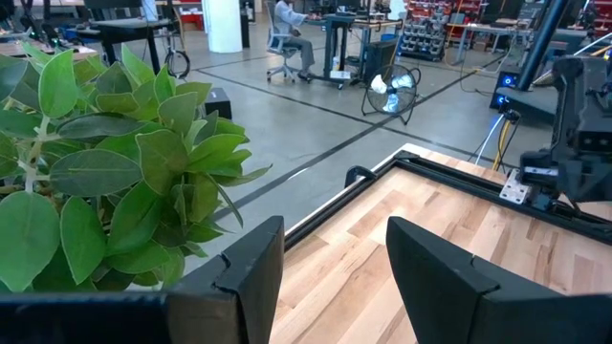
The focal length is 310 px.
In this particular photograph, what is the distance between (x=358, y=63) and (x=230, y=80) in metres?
1.56

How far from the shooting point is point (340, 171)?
2307mm

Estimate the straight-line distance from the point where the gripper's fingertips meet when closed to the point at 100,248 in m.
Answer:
0.11

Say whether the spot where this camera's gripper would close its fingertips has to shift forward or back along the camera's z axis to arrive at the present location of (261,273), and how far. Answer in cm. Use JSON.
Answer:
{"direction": "back", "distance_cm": 3.5}

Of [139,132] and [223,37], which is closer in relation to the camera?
[139,132]

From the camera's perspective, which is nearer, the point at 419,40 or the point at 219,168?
the point at 219,168

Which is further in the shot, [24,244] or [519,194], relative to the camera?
[519,194]

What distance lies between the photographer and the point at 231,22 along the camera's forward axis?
437.0cm

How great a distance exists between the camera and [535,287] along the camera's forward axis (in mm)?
61

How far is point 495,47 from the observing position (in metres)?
4.56

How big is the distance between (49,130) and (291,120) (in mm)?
2974

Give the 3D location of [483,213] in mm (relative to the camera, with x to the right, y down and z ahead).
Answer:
(371, 76, 653)

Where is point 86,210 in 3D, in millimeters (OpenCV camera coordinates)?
(-99, 15, 137)

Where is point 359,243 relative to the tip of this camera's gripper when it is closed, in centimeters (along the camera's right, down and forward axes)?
(8.9, 11.0, 49.9)

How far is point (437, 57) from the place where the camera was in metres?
4.52

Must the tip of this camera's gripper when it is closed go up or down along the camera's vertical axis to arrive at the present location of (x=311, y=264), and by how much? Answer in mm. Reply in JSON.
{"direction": "down", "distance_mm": 141}

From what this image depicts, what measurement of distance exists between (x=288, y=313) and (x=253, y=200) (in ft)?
5.34

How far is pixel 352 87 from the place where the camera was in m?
3.80

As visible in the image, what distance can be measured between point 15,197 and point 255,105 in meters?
3.45

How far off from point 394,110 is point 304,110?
3.051 feet

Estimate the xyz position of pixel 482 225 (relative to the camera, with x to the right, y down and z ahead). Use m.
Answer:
(0.353, 0.098, 0.624)

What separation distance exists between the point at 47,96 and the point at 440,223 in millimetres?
645

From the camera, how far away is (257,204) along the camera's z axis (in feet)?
6.72

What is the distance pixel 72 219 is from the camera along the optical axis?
0.13 m

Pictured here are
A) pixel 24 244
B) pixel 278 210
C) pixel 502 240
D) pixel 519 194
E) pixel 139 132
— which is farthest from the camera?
pixel 278 210

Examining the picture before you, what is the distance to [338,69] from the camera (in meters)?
3.65

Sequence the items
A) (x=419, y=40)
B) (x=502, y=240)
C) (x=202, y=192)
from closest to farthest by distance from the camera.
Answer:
1. (x=202, y=192)
2. (x=502, y=240)
3. (x=419, y=40)
